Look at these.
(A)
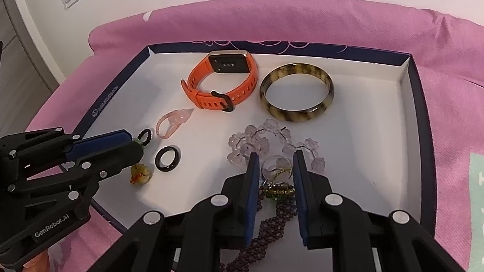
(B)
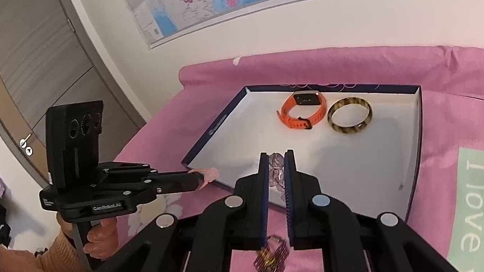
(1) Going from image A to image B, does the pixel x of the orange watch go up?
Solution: Yes
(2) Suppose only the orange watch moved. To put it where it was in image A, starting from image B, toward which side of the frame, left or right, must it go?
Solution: Left
